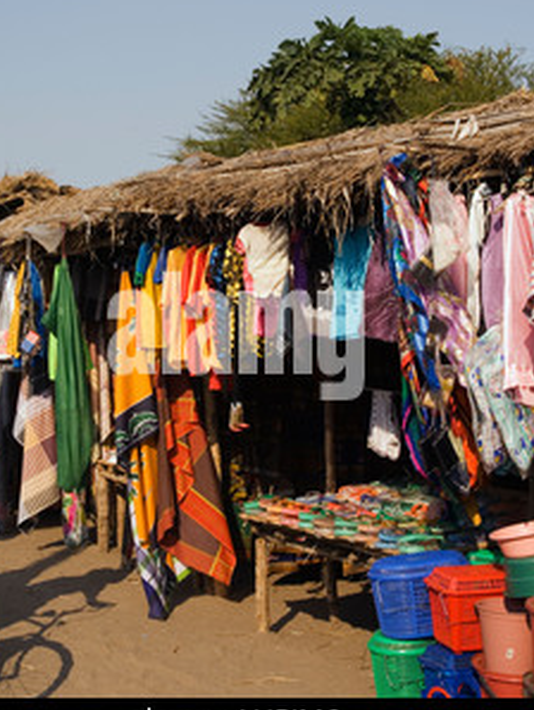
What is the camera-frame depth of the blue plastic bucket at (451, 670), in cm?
476.6
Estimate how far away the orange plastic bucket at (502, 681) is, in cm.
453.1
